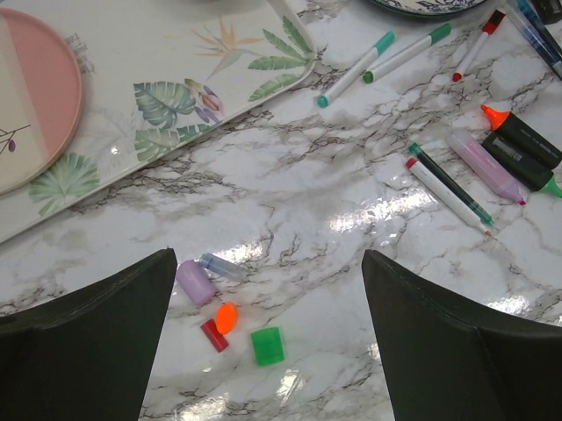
gripper advance to level with the green cap near (x=266, y=339)	0.033 m
side shift to align with the blue pen cap near (x=217, y=265)	0.057 m left
the lilac cap near (x=191, y=276) horizontal side vs hand	left
end effector tip to the orange cap near (x=226, y=315) distance	0.177 m
the lilac cap near (x=191, y=276) forward separation from fingertips along the approach axis	0.080 m
the blue pen cap near (x=217, y=265) offset from the gripper tips along pointing direction	0.094 m
the green cap near (x=266, y=339) lateral position vs fingertips	0.009 m left
